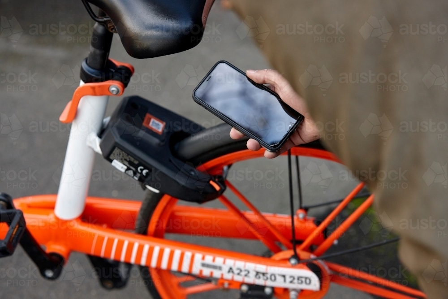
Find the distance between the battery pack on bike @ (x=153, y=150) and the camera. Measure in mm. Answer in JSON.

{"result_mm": 1071}

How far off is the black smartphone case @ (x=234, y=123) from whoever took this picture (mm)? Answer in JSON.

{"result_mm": 970}

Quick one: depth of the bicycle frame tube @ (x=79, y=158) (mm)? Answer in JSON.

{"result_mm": 1099}

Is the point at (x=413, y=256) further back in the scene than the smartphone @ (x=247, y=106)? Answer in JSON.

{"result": false}

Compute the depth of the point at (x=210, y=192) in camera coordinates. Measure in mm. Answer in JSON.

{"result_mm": 1077}

